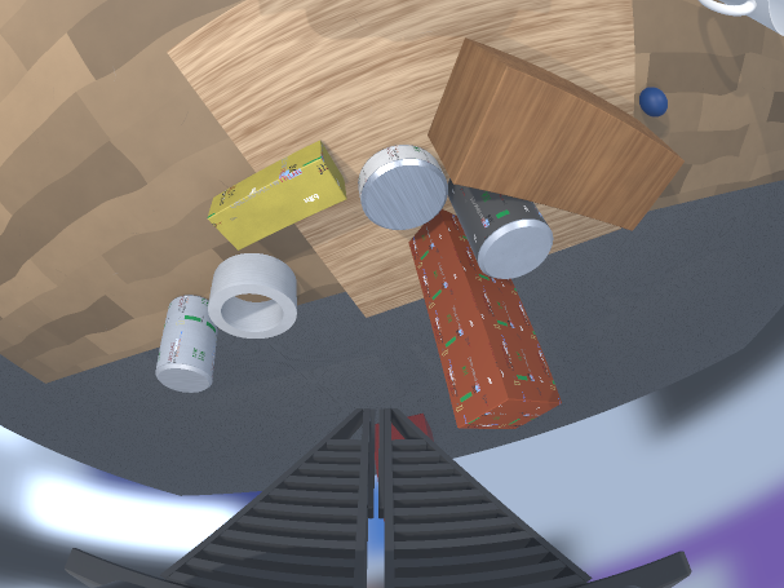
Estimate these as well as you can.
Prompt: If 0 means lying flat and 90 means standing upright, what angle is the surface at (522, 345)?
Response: 90 deg.

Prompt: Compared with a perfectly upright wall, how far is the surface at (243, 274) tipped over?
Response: 0 deg.

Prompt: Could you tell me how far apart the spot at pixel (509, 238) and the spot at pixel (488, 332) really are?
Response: 0.08 metres.

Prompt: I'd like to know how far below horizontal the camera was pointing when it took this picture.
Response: 38 deg.

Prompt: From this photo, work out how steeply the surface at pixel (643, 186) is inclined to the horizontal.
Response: 0 deg.

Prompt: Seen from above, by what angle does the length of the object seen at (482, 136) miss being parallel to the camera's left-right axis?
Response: 17 deg.

